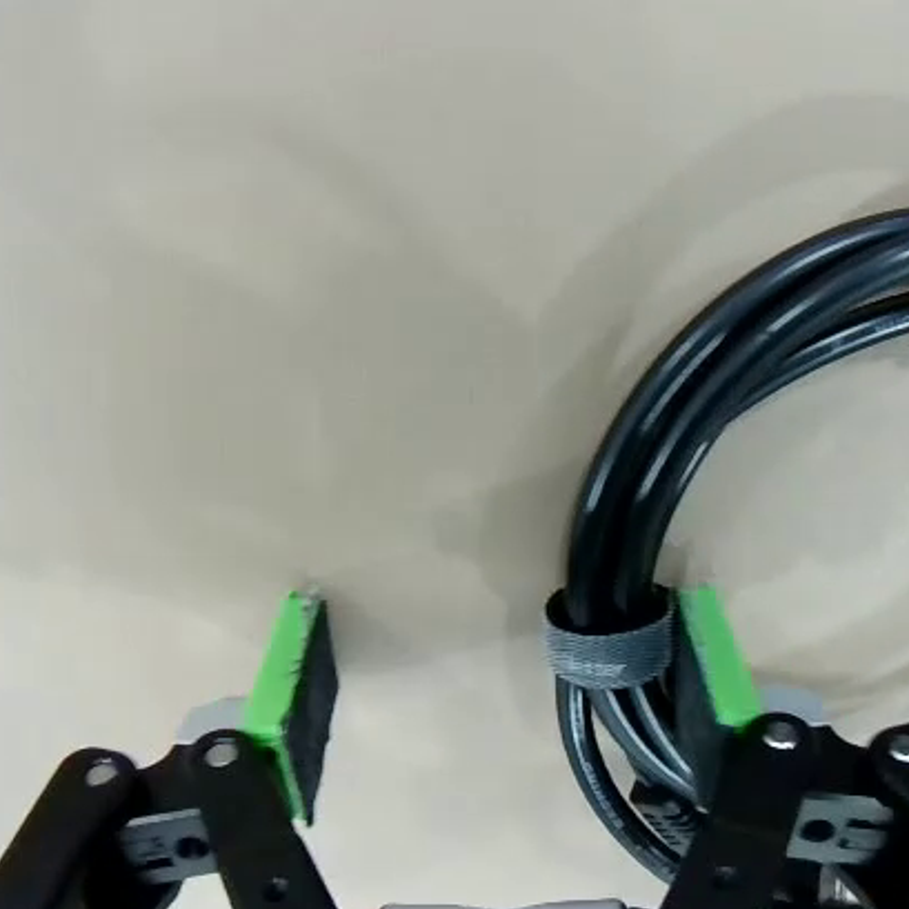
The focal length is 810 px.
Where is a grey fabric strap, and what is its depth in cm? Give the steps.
Position in the image: (598, 661)
Edge pixels: (546, 657), (670, 645)
Span in pixels = √((670 - 546)² + (657 - 645)²) = 125 px
Actual span ≈ 2.2 cm
Distance = focal length × actual span / span in pixels = 810 × 2.2 / 125 = 14.3 cm
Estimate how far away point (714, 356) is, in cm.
11.9
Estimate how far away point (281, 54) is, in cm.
11.1
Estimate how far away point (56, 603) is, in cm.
14.7
